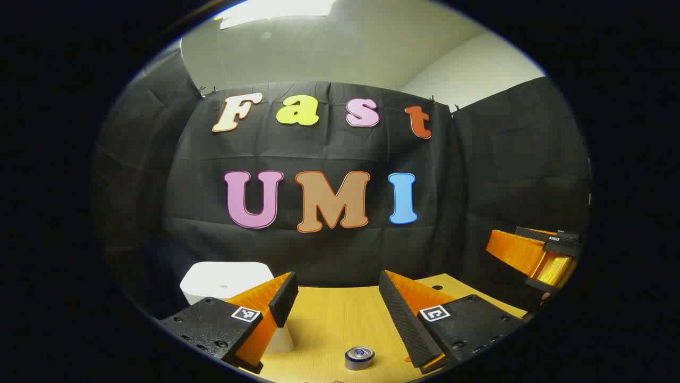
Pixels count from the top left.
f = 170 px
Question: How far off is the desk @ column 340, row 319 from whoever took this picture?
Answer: Roughly 407 millimetres.

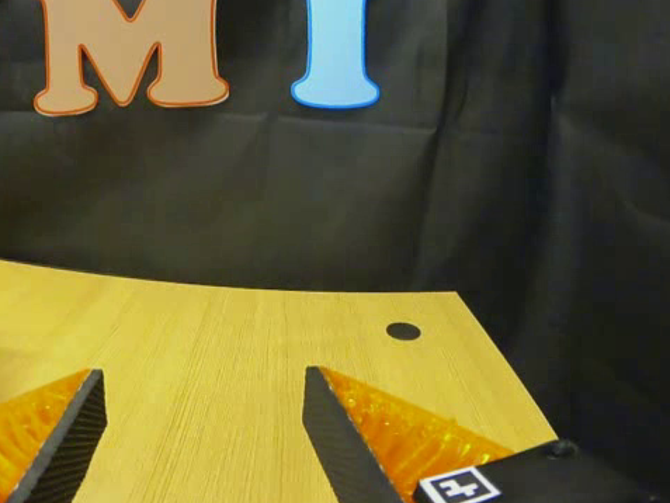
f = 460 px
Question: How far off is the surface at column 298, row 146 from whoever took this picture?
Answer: Roughly 764 millimetres.

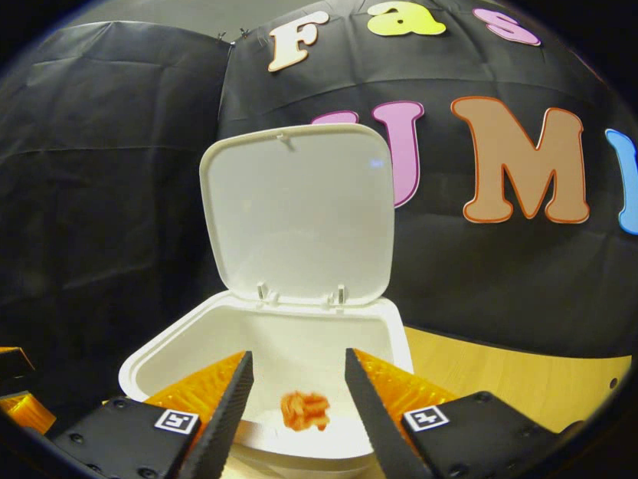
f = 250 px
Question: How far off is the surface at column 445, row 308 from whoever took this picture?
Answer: Roughly 566 millimetres.

